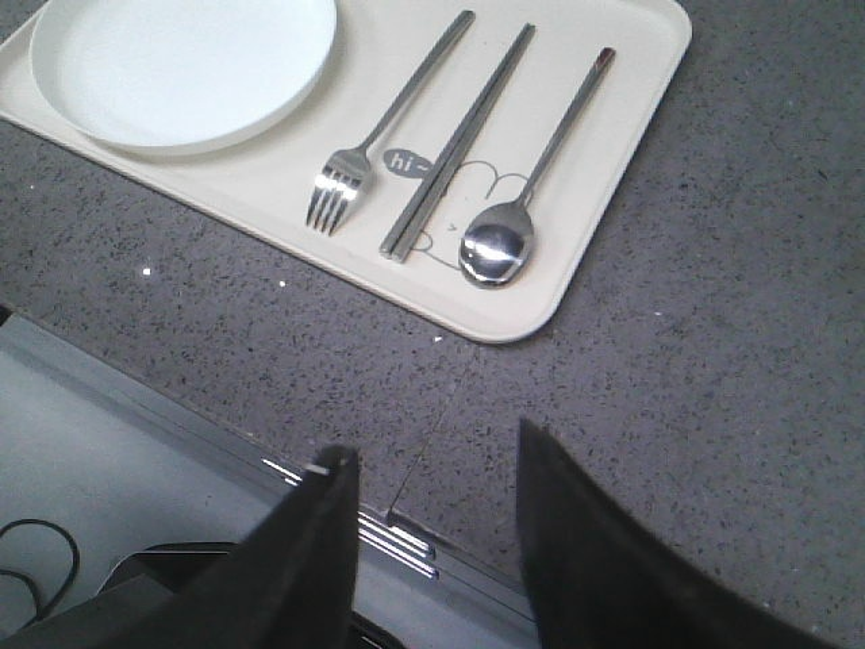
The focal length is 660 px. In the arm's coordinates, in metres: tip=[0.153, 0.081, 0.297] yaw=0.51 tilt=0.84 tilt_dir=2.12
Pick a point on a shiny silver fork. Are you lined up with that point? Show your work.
Shiny silver fork: at (346, 169)
Spot straight below the gripper: (463, 592)
Error right in the image ≈ -0.056 m
Error up in the image ≈ 0.211 m
Image right, in the arm's axes = (cos(yaw), sin(yaw)) = (cos(0.51), sin(0.51)) = (0.873, 0.488)
Image up, in the arm's axes = (-sin(yaw), cos(yaw)) = (-0.488, 0.873)
Move = error right * image right + error up * image up = -0.056 * (0.873, 0.488) + 0.211 * (-0.488, 0.873) = (-0.152, 0.157) m
Target = tip + move = (0.153, 0.081) + (-0.152, 0.157) = (0.001, 0.238) m
Length of the move = sqrt((-0.152)^2 + 0.157^2) = 0.219 m
Lined up (within 0.02 m)? 0.219 >= 0.02, so no
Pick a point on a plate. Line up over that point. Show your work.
Plate: at (172, 77)
Spot straight below the gripper: (463, 592)
Error right in the image ≈ -0.167 m
Error up in the image ≈ 0.292 m
Image right, in the arm's axes = (cos(yaw), sin(yaw)) = (cos(0.51), sin(0.51)) = (0.873, 0.488)
Image up, in the arm's axes = (-sin(yaw), cos(yaw)) = (-0.488, 0.873)
Move = error right * image right + error up * image up = -0.167 * (0.873, 0.488) + 0.292 * (-0.488, 0.873) = (-0.288, 0.173) m
Target = tip + move = (0.153, 0.081) + (-0.288, 0.173) = (-0.135, 0.254) m
Length of the move = sqrt((-0.288)^2 + 0.173^2) = 0.336 m
Lined up to begin with (within 0.02 m)? 0.336 >= 0.02, so no
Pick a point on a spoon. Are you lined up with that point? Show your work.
Spoon: at (496, 244)
Spot straight below the gripper: (463, 592)
Error right in the image ≈ 0.024 m
Error up in the image ≈ 0.166 m
Image right, in the arm's axes = (cos(yaw), sin(yaw)) = (cos(0.51), sin(0.51)) = (0.873, 0.488)
Image up, in the arm's axes = (-sin(yaw), cos(yaw)) = (-0.488, 0.873)
Move = error right * image right + error up * image up = 0.024 * (0.873, 0.488) + 0.166 * (-0.488, 0.873) = (-0.060, 0.157) m
Target = tip + move = (0.153, 0.081) + (-0.060, 0.157) = (0.093, 0.238) m
Length of the move = sqrt((-0.060)^2 + 0.157^2) = 0.168 m
Lined up (within 0.02 m)? 0.168 >= 0.02, so no
